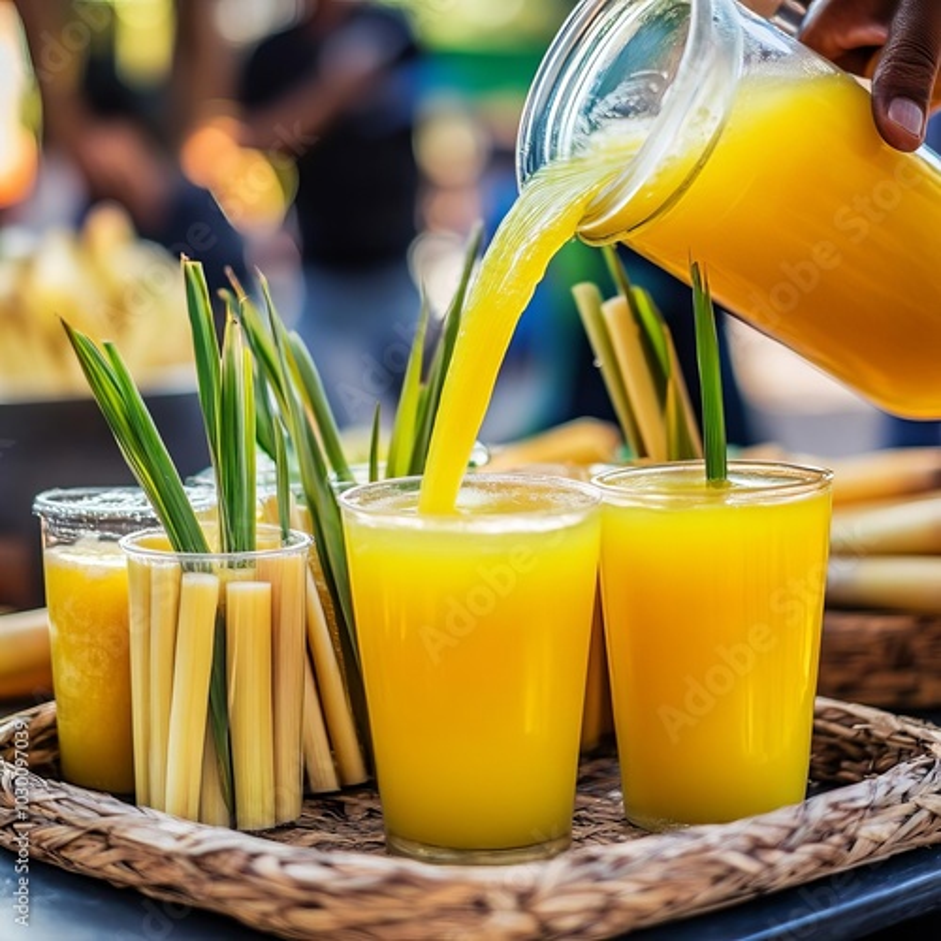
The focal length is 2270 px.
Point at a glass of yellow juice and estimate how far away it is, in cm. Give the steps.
Position in the image: (477, 659)
Opposite edges: (473, 475), (477, 862)
Apparent size = sqrt((477 - 473)^2 + (862 - 475)^2) = 387 px
Real size ≈ 12.7 cm
Depth = focal length * real size / apparent size = 2270 * 12.7 / 387 = 74.5 cm
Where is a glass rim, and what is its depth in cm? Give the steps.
Position in the image: (475, 518)
Opposite edges: (341, 507), (599, 499)
Apparent size = sqrt((599 - 341)^2 + (507 - 499)^2) = 258 px
Real size ≈ 8.4 cm
Depth = focal length * real size / apparent size = 2270 * 8.4 / 258 = 73.9 cm
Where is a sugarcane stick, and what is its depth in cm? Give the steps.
Position in the image: (287, 676)
Opposite edges: (285, 556), (288, 821)
Apparent size = sqrt((288 - 285)^2 + (821 - 556)^2) = 265 px
Real size ≈ 9.3 cm
Depth = focal length * real size / apparent size = 2270 * 9.3 / 265 = 79.7 cm
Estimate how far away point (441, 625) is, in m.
0.734
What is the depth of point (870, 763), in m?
0.831
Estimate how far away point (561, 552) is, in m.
0.739
